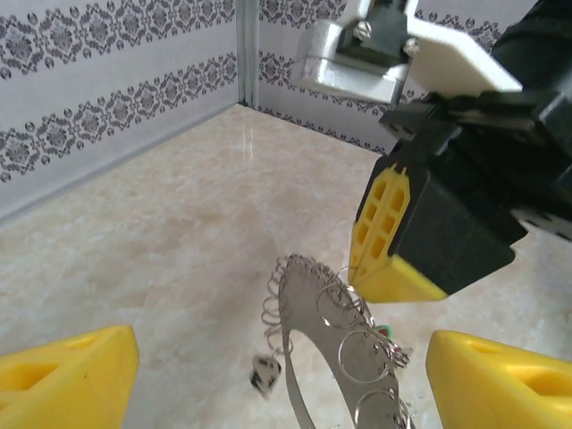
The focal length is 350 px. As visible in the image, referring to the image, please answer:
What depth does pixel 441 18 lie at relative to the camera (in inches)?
22.81

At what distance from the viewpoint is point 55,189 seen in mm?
568

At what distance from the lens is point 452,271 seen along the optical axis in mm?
150

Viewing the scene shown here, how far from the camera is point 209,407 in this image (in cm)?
32.8

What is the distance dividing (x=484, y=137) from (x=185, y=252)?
0.401 metres

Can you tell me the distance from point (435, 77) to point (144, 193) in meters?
0.505

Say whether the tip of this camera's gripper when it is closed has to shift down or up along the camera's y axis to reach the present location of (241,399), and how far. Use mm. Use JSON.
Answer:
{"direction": "down", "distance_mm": 140}

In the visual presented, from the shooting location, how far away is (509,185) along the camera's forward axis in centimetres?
14.2

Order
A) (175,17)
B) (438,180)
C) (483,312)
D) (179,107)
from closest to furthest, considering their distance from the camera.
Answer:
(438,180) < (483,312) < (175,17) < (179,107)

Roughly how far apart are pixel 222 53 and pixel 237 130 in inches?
7.51

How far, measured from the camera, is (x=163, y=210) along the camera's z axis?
1.755ft

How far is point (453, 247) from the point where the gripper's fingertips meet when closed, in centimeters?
9.1

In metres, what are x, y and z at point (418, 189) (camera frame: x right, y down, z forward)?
(0.055, -0.011, 0.139)

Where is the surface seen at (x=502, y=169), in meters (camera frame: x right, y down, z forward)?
(0.088, -0.019, 0.138)

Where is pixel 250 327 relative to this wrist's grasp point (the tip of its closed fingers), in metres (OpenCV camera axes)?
(-0.034, 0.089, 0.300)

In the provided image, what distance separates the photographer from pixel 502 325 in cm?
40.9

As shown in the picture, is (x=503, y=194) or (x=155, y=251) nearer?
(x=503, y=194)

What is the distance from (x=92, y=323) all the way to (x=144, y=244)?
12.6 centimetres

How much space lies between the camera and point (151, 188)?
57.5 centimetres

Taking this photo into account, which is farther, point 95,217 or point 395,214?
point 95,217

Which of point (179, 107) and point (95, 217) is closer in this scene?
point (95, 217)

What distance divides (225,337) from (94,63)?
1.563 ft

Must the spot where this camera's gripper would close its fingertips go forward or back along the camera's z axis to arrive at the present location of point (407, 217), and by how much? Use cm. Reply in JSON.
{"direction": "forward", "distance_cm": 4.7}

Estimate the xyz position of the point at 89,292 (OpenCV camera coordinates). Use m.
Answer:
(-0.228, 0.090, 0.418)

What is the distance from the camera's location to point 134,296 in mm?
416

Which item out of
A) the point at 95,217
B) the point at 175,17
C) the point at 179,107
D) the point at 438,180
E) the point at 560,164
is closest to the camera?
the point at 560,164

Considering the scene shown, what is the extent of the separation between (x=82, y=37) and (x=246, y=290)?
0.454 m
